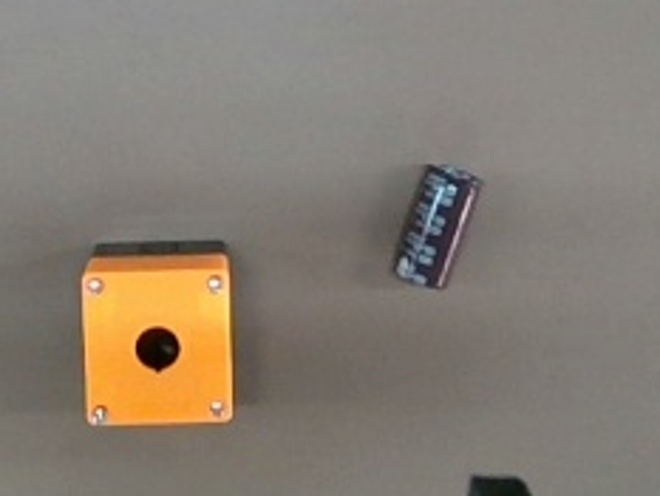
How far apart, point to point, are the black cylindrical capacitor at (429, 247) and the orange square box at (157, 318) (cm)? 14.6cm
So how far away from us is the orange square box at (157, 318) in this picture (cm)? 53.1cm
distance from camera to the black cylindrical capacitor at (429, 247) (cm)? 56.8cm
